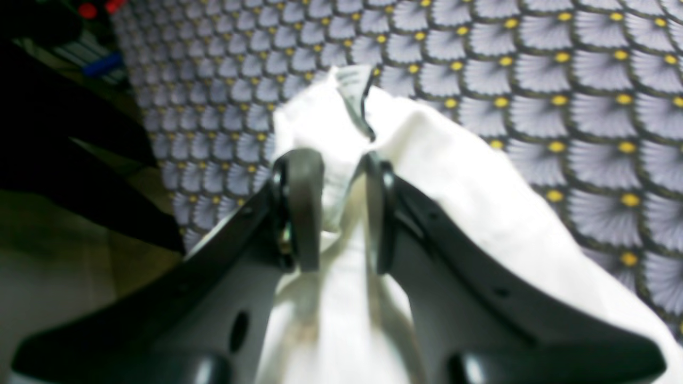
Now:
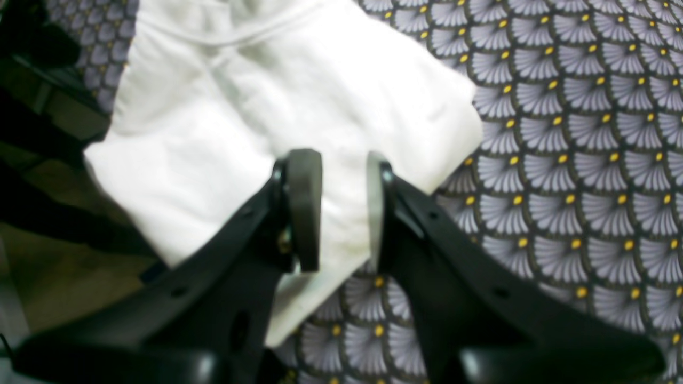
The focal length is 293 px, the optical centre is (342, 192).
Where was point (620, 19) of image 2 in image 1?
out of view
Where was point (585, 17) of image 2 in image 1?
out of view
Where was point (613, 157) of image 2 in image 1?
out of view
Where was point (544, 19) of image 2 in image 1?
out of view
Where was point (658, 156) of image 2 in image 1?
out of view
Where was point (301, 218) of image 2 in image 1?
on the gripper
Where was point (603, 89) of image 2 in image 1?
out of view
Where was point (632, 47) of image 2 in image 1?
out of view
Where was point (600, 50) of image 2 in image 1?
out of view
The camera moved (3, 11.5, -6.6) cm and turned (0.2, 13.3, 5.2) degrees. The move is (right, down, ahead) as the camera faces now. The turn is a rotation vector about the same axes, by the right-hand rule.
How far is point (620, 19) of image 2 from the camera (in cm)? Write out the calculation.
Same point in image 1: out of view, so can't triangulate
Estimated depth ≈ 19.7 cm
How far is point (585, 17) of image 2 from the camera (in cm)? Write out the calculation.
Same point in image 1: out of view, so can't triangulate
Estimated depth ≈ 20.5 cm
